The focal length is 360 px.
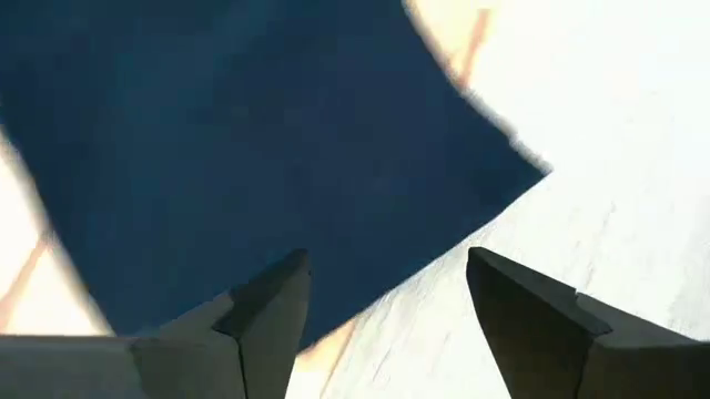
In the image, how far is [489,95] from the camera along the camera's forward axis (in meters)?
0.265

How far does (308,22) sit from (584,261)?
0.841ft

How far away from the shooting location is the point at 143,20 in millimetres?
201

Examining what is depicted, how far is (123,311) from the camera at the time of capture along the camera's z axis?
0.571ft

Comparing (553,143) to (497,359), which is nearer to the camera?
(497,359)

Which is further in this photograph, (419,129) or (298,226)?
(419,129)

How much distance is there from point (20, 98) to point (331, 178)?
162 millimetres

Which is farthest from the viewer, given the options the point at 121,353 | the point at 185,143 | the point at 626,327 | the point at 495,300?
the point at 185,143

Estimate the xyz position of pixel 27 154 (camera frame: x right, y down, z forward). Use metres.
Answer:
(-0.162, -0.024, 0.174)

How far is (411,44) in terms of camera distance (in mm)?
251

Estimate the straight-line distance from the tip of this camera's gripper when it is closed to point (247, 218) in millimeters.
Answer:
114

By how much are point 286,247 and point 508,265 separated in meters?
0.135

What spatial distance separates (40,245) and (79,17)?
12.3 centimetres

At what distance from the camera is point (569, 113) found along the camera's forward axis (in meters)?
0.285

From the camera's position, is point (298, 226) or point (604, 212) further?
point (604, 212)

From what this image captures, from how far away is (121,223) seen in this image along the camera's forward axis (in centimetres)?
18.1

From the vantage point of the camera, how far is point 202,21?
21.1 centimetres

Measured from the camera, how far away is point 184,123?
0.649 feet

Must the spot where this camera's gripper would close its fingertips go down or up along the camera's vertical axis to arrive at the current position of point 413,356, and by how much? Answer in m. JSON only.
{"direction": "down", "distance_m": 0.072}

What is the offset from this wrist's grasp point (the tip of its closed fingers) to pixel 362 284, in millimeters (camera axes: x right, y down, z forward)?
(-8, 28, 101)

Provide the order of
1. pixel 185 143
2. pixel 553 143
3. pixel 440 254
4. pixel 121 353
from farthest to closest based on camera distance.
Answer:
pixel 553 143 → pixel 440 254 → pixel 185 143 → pixel 121 353

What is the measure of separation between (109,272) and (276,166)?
0.325 feet

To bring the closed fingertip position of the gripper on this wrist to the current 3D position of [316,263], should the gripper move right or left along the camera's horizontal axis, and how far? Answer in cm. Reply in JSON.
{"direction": "left", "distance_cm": 3.4}

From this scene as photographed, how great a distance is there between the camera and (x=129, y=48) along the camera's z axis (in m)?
0.197

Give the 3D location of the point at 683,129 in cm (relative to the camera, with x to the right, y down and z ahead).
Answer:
(29.0, -6.6, 31.6)

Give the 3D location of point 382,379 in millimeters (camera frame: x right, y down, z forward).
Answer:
(14, 101, 205)

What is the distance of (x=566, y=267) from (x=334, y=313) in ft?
0.567
